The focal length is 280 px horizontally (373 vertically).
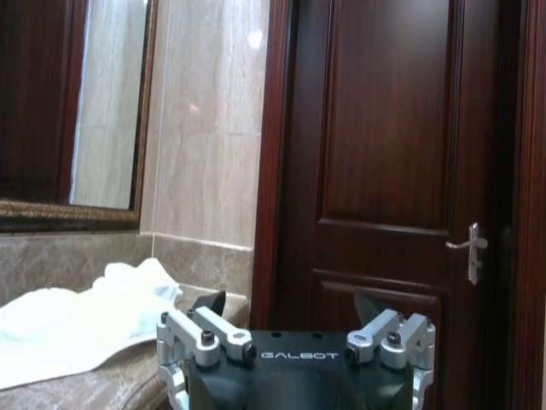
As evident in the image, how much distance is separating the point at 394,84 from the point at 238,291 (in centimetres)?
75.3

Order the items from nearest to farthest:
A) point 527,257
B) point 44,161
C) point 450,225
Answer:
point 527,257 < point 450,225 < point 44,161

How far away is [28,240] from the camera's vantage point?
0.577 metres

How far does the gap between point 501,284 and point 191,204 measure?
3.299 feet

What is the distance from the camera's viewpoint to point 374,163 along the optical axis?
3.191ft

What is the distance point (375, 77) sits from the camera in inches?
38.67

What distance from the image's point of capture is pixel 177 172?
3.267ft

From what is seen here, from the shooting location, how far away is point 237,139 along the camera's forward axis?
968 millimetres

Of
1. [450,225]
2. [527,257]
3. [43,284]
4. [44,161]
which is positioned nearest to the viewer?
[43,284]

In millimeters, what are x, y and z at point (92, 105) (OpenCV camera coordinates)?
(-692, -289, 1044)

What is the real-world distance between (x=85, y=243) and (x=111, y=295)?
22.8cm

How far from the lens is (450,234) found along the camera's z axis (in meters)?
0.921

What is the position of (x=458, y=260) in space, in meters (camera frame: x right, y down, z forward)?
(0.599, 0.129, 0.914)

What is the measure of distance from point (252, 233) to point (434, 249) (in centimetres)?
60.9

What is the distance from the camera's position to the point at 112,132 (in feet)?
3.376

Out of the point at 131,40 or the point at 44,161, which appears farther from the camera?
the point at 44,161

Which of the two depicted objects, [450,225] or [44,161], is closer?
[450,225]

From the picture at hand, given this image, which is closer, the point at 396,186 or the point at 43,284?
the point at 43,284

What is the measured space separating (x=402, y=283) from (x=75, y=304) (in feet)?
2.980

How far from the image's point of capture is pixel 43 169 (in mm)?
1209

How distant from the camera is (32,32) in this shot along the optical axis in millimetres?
1247

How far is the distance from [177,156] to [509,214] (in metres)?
1.078

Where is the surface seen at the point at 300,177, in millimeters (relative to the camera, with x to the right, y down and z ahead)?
(88, -84, 1018)
